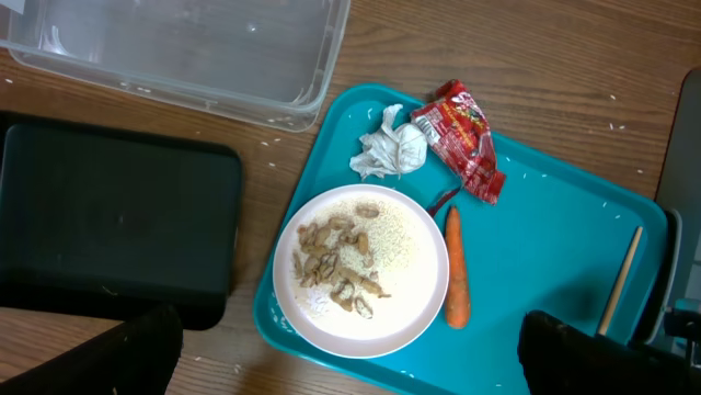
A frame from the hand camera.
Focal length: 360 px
Operator: teleop check: sideways distance from claw to the teal tray at column 546, row 241 in m?
Robot: Laterally, the teal tray at column 546, row 241 lies away from the gripper tips by 0.222 metres to the right.
Operator: How far forward of the tool tip is the plate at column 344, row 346, along the tool axis in m?
Robot: To be level with the plate, the gripper must still advance 0.205 metres.
Operator: Relative to my fingertips, how far to the side is the plate in m?
Robot: To be in line with the plate, the fingertips should slide 0.008 metres to the left.
Operator: Determine if the black tray at column 121, row 198 is positioned left of the end effector. (Y/N)
Robot: Y
